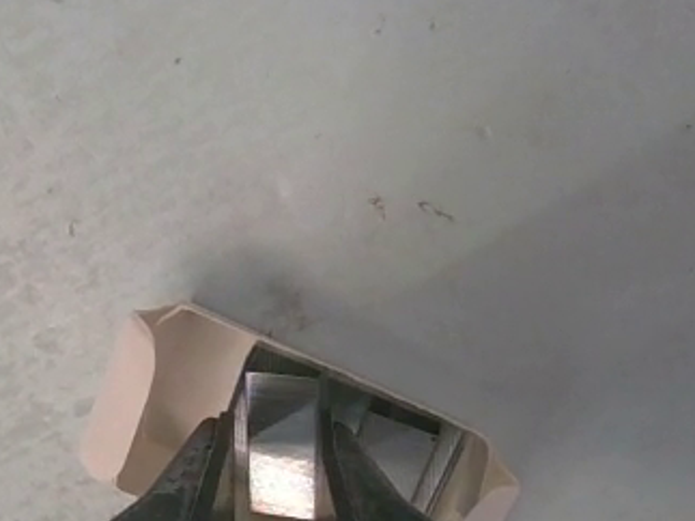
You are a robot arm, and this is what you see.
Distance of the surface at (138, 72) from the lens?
around 147 mm
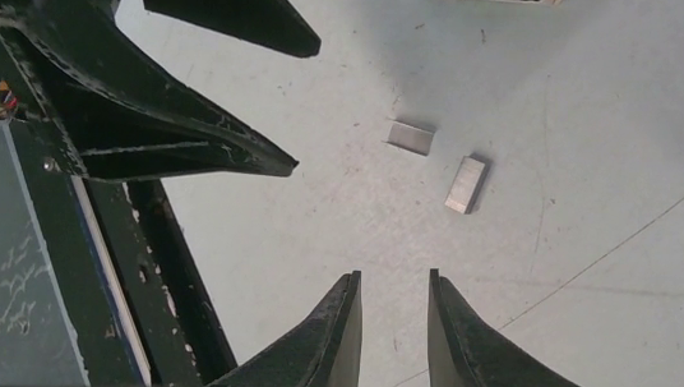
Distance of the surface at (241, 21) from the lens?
around 249 mm
